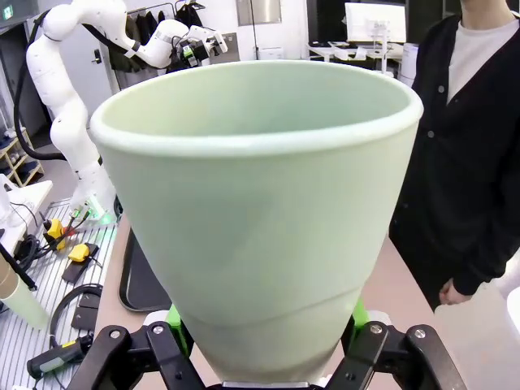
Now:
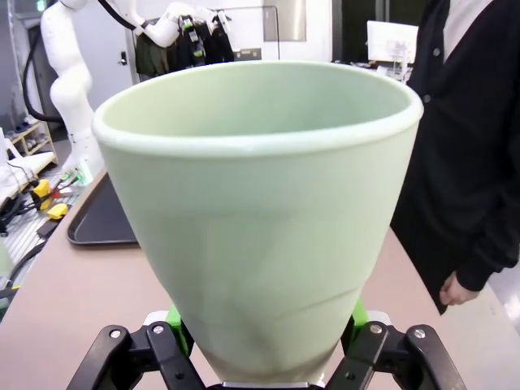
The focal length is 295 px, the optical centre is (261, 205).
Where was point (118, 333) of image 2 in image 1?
on the gripper
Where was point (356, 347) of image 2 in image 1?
on the gripper
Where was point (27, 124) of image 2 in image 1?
[8, 138]
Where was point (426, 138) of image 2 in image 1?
[429, 170]
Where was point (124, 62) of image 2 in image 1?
[99, 60]
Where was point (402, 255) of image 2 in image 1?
[415, 289]
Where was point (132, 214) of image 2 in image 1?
on the gripper
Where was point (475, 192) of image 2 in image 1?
[471, 219]
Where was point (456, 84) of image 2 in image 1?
[459, 128]
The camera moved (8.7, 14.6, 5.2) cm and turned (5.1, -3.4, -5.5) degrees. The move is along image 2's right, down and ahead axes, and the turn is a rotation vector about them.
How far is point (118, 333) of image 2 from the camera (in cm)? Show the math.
Same point in image 1: it moves with the camera, so can't triangulate
Estimated depth ≈ 8.9 cm
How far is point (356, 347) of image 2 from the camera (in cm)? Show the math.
Same point in image 1: it moves with the camera, so can't triangulate
Estimated depth ≈ 8.7 cm
